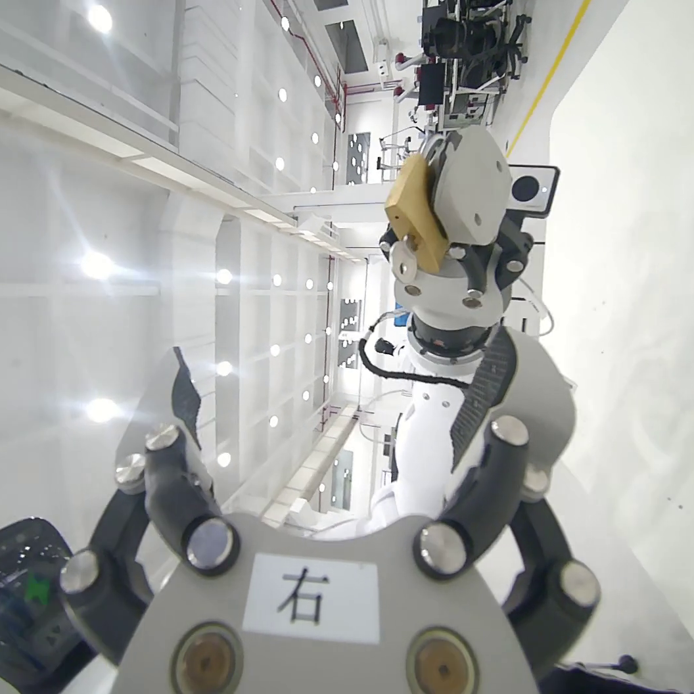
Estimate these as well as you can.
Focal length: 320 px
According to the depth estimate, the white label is 58 mm from the camera.
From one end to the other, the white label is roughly 25 mm.
